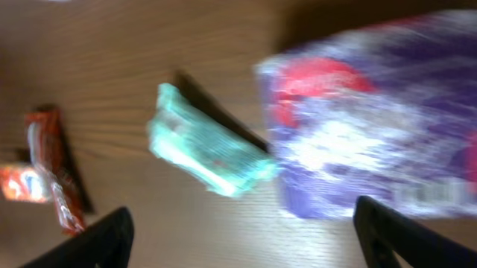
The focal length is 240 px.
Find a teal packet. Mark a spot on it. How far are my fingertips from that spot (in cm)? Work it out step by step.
Where the fingertips would meet: at (235, 221), depth ~ 9.5 cm
Teal packet: at (194, 144), depth ~ 22.1 cm
Forward = object depth - fingertip depth = 22.1 - 9.5 = 12.6 cm
Right of the fingertips ~ -3.8 cm
Down from the fingertips ~ -2.5 cm
Straight-line distance = sqrt(forward**2 + right**2 + down**2) = sqrt(12.6**2 + (-3.8)**2 + (-2.5)**2) = 13.4 cm
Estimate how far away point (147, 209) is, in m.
0.304
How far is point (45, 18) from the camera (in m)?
0.274
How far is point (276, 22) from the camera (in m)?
0.198
